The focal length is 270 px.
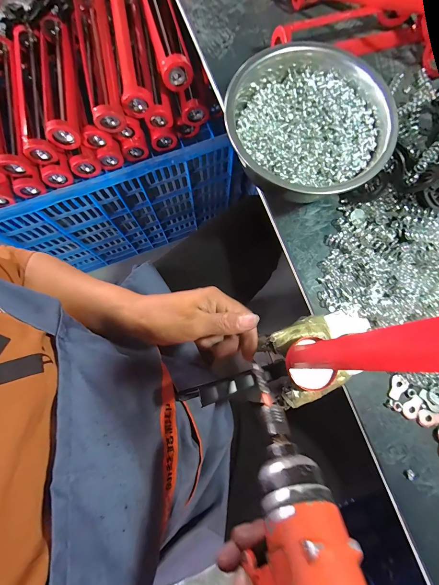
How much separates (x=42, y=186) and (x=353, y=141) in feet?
1.850

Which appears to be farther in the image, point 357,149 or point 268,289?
point 268,289

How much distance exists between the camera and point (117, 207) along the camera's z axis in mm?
681

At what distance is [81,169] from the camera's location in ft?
1.778

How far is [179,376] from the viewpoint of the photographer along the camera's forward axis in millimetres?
387

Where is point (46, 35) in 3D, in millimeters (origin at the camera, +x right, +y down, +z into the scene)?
(-335, -499, 522)

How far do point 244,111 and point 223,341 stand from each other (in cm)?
27.7

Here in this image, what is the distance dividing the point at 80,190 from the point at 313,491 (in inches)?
24.78

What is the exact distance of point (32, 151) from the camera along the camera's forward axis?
0.489 m

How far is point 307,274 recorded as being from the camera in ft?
1.122

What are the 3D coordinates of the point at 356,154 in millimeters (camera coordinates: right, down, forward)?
(159, -161, 314)

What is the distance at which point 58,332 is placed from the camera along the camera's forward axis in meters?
0.231

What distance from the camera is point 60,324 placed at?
236mm

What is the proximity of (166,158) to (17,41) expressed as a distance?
331 millimetres

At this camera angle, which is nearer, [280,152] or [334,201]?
[280,152]

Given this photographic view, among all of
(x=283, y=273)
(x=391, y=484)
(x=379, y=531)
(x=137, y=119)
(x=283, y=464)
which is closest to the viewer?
(x=283, y=464)

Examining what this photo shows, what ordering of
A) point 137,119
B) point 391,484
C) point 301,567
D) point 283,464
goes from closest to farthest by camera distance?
point 301,567 < point 283,464 < point 391,484 < point 137,119

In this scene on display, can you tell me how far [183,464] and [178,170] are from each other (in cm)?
57.8

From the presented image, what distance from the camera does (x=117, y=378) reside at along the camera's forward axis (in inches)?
9.58

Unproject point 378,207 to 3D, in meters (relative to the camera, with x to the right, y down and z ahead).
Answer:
(0.203, -0.109, 0.343)

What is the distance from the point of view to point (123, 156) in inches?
21.44

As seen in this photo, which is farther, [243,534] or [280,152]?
[280,152]

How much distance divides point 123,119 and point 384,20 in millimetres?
438
